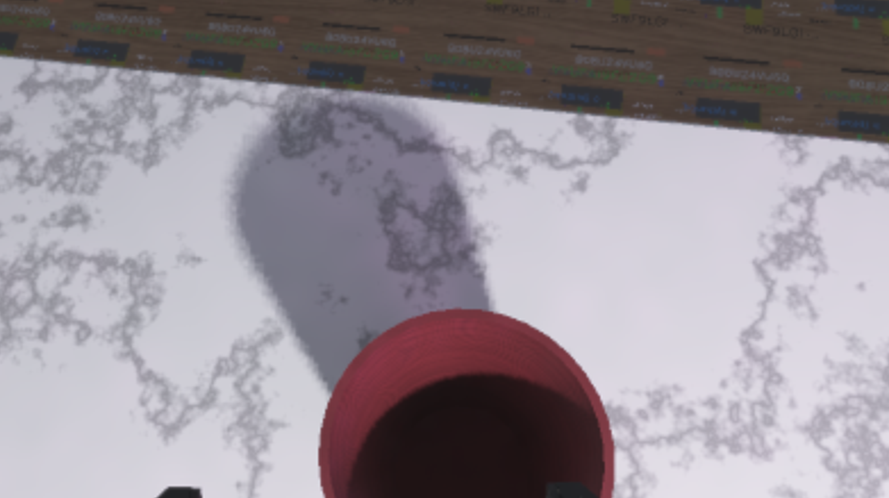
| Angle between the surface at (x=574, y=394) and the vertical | 8 deg |
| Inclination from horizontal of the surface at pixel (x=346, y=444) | 83 deg |
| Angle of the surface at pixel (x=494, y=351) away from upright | 7 deg |
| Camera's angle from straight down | 19 deg |
